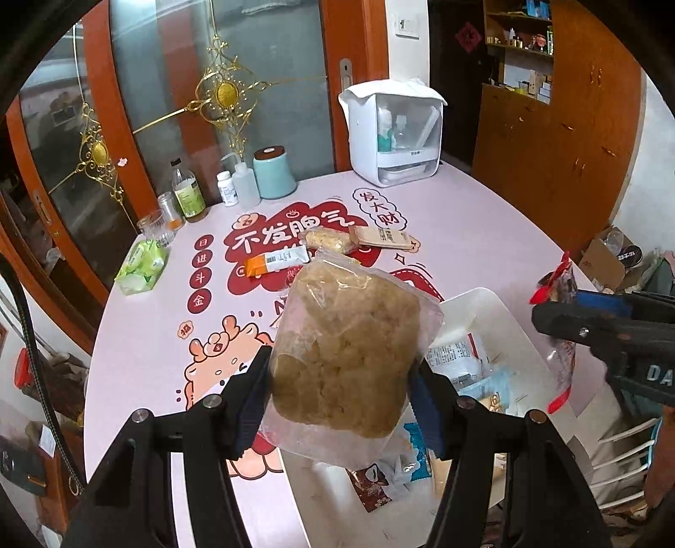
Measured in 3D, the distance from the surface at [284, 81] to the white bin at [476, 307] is 727 millimeters.
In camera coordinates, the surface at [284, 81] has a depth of 549 millimeters.
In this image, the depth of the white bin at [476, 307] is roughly 330 millimeters.
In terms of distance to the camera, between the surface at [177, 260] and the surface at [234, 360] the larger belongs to the surface at [177, 260].
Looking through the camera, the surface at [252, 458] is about 262 millimeters away.
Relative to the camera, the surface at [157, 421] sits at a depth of 62 millimeters.
